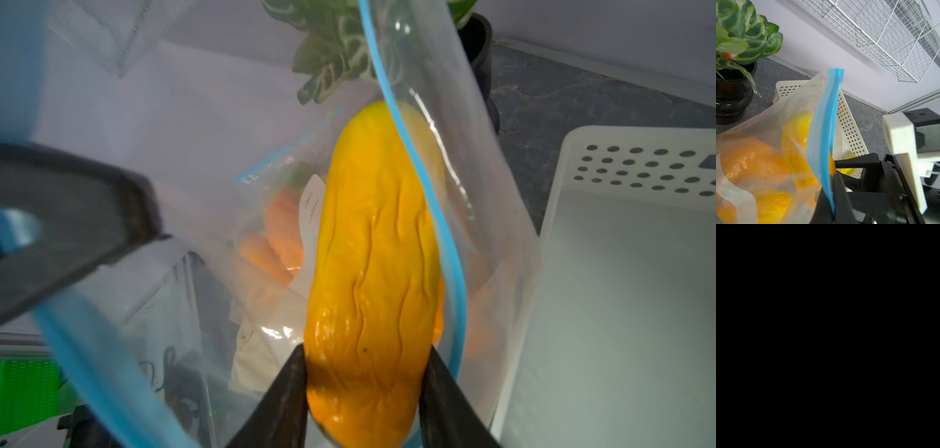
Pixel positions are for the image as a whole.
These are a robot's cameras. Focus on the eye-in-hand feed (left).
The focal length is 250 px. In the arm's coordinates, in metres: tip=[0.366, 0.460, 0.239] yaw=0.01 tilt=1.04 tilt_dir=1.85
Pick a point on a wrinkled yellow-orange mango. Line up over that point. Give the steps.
Wrinkled yellow-orange mango: pixel (375, 233)
Where the gripper would land: (360, 361)
Gap right in the image ≈ 0.017 m
Gap up in the image ≈ 0.036 m
Image right, in the arm's axes = (cos(yaw), sin(yaw)) = (cos(0.01), sin(0.01)) = (1.000, 0.010)
Image up, in the arm's axes = (-sin(yaw), cos(yaw)) = (-0.010, 1.000)
Move = gap right * image right + gap up * image up = 0.017 * (1.000, 0.010) + 0.036 * (-0.010, 1.000) = (0.017, 0.036) m
Goal = tip + move = (0.366, 0.460) + (0.017, 0.036) = (0.383, 0.496) m
Distance to move = sqrt(0.017^2 + 0.036^2) = 0.040 m
Lined up before moving (within 0.02 m)? 0.040 >= 0.02, so no
